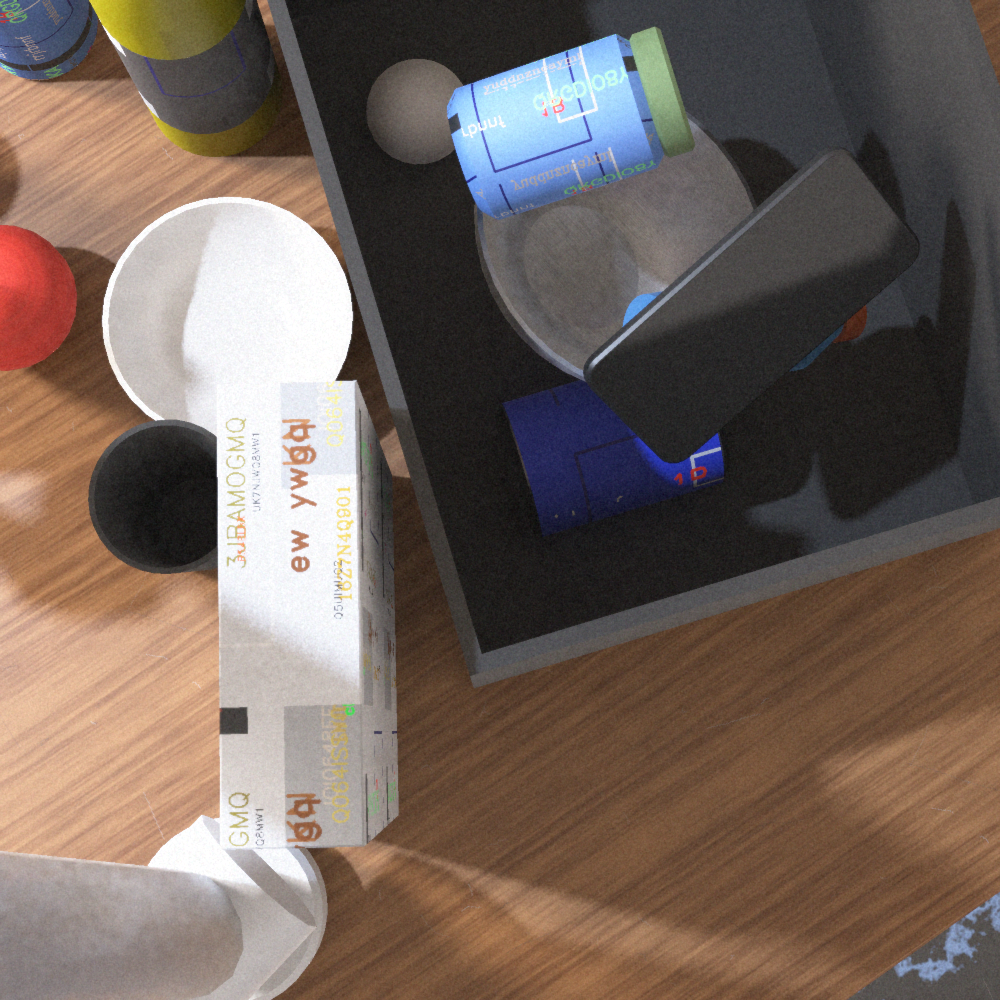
which farther the spot at <515, 355> vs the phone at <753, 306> ... spot at <515, 355>
sensor-to-jar at <569, 123> distance (cm) ... 82
estimated depth of the can at <590, 460> (cm) ... 93
